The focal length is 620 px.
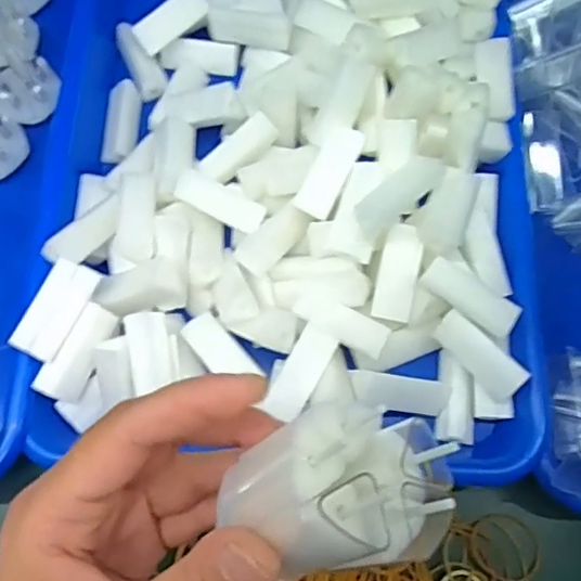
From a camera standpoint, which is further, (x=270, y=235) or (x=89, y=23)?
(x=89, y=23)

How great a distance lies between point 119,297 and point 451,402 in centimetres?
16.5

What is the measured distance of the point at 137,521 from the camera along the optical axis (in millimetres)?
212

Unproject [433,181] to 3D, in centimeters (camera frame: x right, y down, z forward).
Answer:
(6.9, -5.3, 29.7)

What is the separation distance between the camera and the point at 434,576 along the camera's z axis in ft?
0.930

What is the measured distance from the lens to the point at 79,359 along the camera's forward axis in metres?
0.282

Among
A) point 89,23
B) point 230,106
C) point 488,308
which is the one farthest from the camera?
point 89,23

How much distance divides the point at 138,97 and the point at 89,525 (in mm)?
254

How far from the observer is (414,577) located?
280 millimetres

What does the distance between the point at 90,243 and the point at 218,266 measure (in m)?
0.064

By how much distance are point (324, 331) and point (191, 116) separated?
14.6cm

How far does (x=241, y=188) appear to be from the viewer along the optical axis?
0.325 m

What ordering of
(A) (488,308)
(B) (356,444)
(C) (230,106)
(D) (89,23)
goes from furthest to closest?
(D) (89,23)
(C) (230,106)
(A) (488,308)
(B) (356,444)

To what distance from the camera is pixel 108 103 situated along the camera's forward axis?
0.357 m

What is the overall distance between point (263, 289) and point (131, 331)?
0.224 feet

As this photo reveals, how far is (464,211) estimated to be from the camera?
289 mm

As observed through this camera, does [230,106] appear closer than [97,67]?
Yes

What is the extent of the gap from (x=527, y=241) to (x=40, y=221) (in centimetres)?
24.4

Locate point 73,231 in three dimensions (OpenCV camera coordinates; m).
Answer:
(-0.104, -0.028, 0.296)

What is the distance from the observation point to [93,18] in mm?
359

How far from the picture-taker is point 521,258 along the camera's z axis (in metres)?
0.308

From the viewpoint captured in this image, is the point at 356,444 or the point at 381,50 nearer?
the point at 356,444

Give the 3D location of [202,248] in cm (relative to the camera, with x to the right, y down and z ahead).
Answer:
(-4.4, -2.1, 30.4)
